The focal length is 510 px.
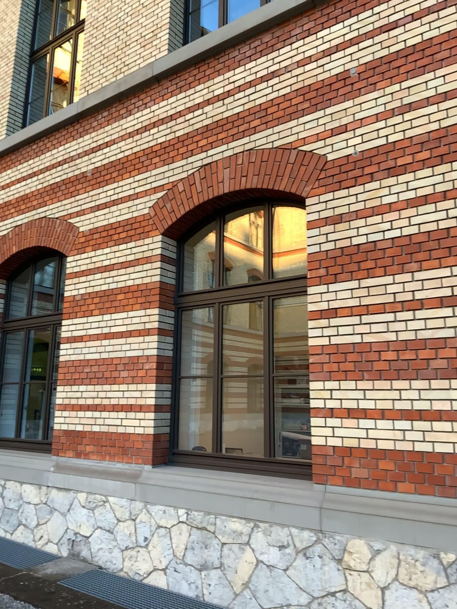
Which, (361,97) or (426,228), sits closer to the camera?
(426,228)

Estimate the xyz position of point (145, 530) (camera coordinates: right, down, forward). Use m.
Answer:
(-0.75, 2.11, 4.58)

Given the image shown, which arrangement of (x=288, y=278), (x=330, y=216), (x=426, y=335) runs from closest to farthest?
(x=426, y=335)
(x=330, y=216)
(x=288, y=278)

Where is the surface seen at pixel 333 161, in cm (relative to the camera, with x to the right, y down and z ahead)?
(89, -115, 426)

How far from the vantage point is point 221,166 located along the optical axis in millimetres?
4973

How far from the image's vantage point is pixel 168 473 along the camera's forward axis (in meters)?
4.64

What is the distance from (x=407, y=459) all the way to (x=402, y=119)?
2565 mm

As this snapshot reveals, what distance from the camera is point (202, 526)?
4285 mm

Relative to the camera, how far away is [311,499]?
12.3 ft

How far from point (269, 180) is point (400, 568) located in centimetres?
323

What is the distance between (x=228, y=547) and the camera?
13.5 ft

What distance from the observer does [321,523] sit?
12.1 ft

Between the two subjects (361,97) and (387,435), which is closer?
(387,435)

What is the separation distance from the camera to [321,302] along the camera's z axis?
4098 mm

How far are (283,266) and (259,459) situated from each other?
178 cm

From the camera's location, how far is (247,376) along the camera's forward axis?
188 inches

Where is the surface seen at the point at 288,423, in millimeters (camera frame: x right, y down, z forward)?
(529, 1099, 4426)

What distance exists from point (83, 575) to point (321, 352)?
2887 mm

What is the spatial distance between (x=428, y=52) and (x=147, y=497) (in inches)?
175

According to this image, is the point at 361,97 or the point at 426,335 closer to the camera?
the point at 426,335

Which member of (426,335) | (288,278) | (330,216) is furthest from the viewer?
(288,278)

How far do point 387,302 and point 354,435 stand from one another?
1023 millimetres

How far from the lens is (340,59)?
4426 mm
